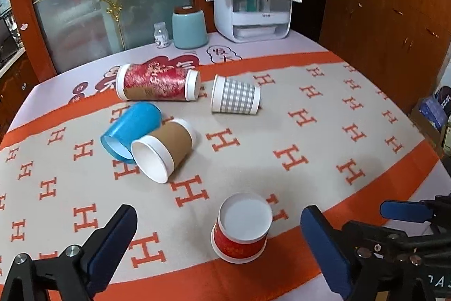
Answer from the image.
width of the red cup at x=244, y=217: 4.9 centimetres
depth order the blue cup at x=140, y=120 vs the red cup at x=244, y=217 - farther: the blue cup
